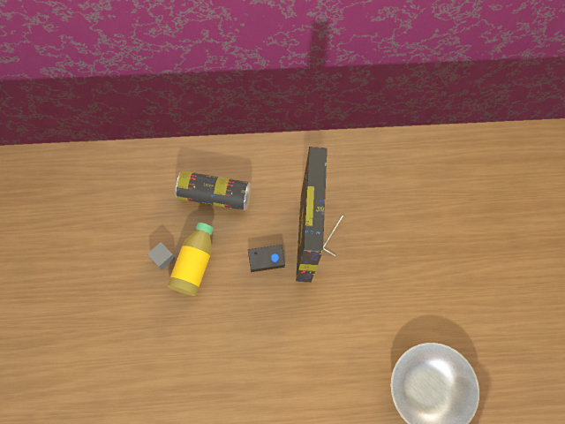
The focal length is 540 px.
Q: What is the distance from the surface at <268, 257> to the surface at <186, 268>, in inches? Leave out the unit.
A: 5.8
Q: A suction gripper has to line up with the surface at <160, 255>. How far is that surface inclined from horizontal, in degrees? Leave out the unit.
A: 0
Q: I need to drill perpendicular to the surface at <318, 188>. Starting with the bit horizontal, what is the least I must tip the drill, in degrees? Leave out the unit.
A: 90
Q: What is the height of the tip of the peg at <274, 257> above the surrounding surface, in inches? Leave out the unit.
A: 0.3
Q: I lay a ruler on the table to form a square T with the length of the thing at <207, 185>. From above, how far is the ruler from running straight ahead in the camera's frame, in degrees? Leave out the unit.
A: 10
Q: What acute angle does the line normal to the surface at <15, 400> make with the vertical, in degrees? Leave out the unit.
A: 0
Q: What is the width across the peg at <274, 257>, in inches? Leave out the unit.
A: 0.5
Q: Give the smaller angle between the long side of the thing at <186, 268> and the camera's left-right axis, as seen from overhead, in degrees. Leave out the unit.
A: 73
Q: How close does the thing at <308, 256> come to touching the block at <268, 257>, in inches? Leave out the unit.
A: 0.8
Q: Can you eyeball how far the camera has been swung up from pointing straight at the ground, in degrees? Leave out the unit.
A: 19
